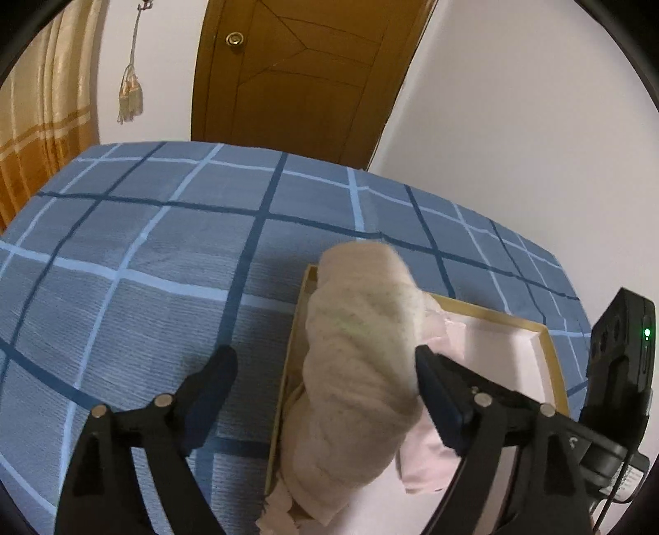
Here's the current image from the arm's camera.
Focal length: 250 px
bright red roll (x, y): bright red roll not found
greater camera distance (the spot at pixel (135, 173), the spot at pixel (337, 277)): the spot at pixel (135, 173)
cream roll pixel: (354, 370)
